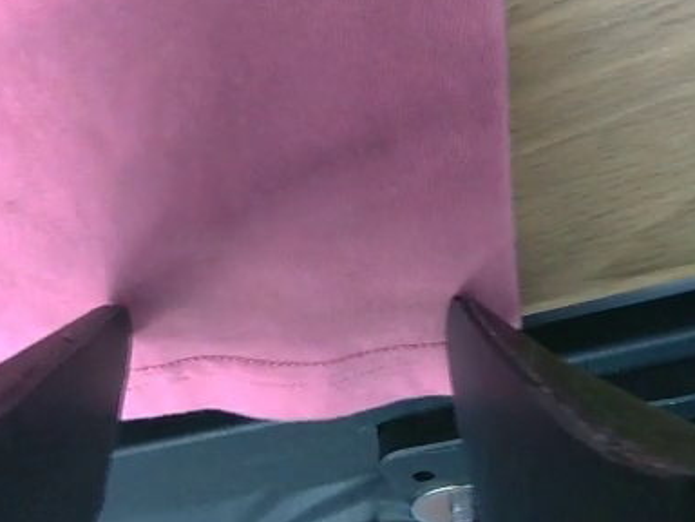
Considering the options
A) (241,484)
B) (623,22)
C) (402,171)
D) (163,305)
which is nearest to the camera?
(623,22)

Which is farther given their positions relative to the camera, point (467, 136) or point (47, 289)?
point (47, 289)

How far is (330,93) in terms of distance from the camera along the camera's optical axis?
0.11 meters

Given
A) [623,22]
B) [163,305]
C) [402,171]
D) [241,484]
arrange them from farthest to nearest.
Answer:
[241,484], [163,305], [402,171], [623,22]

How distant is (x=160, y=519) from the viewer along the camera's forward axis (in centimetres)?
22.7

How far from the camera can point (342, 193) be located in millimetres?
124

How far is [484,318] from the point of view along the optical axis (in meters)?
0.13

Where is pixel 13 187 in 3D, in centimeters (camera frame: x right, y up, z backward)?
(-5.8, 1.3, -12.0)

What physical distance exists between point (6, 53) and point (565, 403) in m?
0.09

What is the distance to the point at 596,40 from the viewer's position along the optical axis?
0.10m

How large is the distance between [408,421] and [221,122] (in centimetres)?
10.9

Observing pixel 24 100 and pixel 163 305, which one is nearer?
pixel 24 100

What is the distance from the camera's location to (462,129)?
0.378ft

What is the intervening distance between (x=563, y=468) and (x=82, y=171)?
0.09m

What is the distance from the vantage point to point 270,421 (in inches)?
7.15

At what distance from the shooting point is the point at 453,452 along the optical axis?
7.36 inches

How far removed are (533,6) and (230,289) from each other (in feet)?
0.25

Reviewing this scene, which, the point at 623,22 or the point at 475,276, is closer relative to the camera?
the point at 623,22

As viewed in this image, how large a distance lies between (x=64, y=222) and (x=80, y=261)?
0.01m

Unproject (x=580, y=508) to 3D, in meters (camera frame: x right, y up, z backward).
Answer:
(0.026, -0.028, -0.084)

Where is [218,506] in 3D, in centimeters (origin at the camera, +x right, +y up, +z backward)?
(-4.0, -7.5, -22.0)

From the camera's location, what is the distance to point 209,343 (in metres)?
0.15

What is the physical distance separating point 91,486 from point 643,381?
0.407ft
